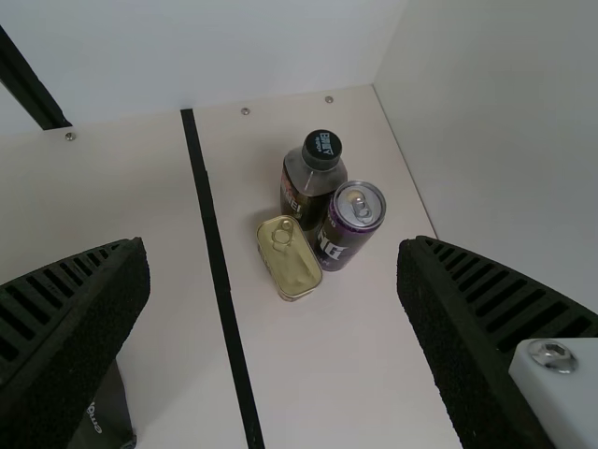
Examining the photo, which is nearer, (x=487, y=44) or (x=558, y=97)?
(x=558, y=97)

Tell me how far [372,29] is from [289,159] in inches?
10.23

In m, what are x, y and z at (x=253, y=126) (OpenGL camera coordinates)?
(-0.071, 0.150, -0.568)

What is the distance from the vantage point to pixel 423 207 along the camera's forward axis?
0.55 metres

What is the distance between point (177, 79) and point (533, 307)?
53.1 cm

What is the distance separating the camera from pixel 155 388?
41.5 cm

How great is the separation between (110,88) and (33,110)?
10.9 cm

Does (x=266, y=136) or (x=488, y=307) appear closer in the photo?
(x=488, y=307)

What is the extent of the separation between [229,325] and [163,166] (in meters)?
0.24

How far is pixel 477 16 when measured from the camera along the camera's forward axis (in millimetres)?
386

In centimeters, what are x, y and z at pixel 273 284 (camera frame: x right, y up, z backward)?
(-3.4, -7.9, -47.8)

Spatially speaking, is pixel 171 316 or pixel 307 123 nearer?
pixel 171 316

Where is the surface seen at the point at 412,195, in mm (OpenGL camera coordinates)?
(171, 42, -556)

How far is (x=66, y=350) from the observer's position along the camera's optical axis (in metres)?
0.07

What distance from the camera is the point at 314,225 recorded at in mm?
474

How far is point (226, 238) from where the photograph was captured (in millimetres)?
494

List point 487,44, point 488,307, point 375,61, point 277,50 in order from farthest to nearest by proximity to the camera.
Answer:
point 375,61 → point 277,50 → point 487,44 → point 488,307

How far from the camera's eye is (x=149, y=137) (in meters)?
0.54

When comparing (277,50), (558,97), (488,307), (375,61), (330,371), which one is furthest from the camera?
(375,61)

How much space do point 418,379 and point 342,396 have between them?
99mm

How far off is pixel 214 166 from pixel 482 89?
35.8cm

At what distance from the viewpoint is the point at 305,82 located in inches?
23.01

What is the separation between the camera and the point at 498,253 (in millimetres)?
432
